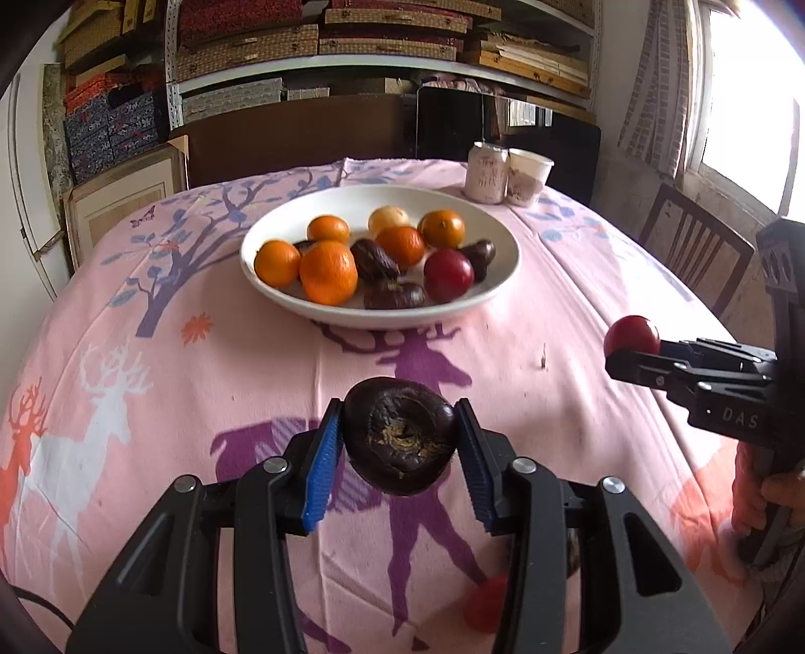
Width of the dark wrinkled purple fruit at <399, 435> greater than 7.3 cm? No
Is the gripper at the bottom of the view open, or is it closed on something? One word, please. Closed
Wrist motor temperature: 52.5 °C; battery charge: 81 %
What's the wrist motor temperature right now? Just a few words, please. 52.5 °C
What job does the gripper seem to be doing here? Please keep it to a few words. Picking up and moving fruit
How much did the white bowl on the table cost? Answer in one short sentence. I can't tell the bowl's price from a photo.
